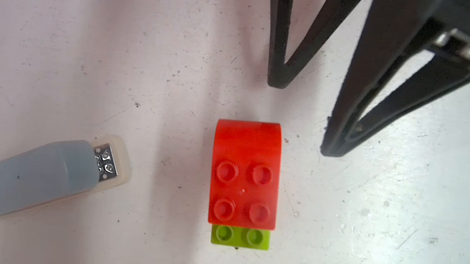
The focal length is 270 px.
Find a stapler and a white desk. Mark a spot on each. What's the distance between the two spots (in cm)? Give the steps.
Stapler: pixel (30, 183), depth ~ 17.8 cm
White desk: pixel (0, 40), depth ~ 25.0 cm
Offset in the image plane ~ 14.0 cm
Depth offset = 25.0 - 17.8 = 7.2 cm
Total distance = sqrt(offset in the image plane**2 + depth offset**2) = sqrt(14.0**2 + 7.2**2) = 15.7 cm
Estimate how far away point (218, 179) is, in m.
0.126
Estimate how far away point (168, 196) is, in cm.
22.9
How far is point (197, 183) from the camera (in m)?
0.226
